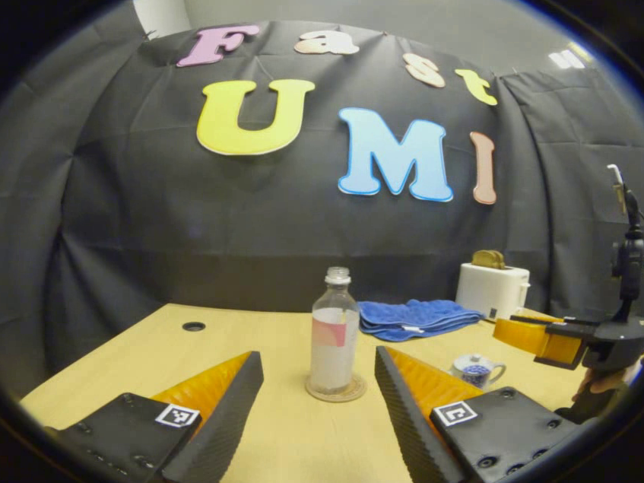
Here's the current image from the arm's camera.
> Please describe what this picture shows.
The picture shows a bottle on a round coaster between two gripper jaws, with a folded blue cloth, a patterned cup and a white toaster nearby, in front of a black backdrop decorated with colourful letters.
> What's the camera's distance to the bottle near column 334, row 335 in centimeters?
about 28.1 cm
> Need depth of the surface at column 184, row 406 from the camera. Use centimeters.
about 6.7 cm
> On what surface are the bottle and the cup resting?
A light wooden tabletop
> What distance separates the surface at column 204, row 332 from the camera in centimeters?
about 48.5 cm
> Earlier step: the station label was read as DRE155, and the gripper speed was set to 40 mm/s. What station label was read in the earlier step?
DRE155
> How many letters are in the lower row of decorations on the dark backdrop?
There are three letters in the lower row.
